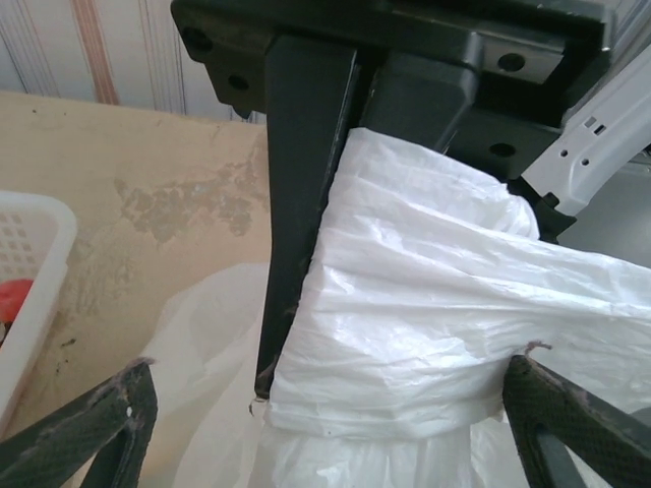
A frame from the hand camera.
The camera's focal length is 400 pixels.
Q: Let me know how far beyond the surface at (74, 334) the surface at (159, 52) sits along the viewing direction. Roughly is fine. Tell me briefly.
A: That's about 9 inches.
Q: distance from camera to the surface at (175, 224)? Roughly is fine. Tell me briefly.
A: I'd say 18 inches.
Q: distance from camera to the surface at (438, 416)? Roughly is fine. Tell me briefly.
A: It's roughly 3 inches from the lens.
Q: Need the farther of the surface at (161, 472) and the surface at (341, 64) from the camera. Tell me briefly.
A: My answer is the surface at (161, 472).
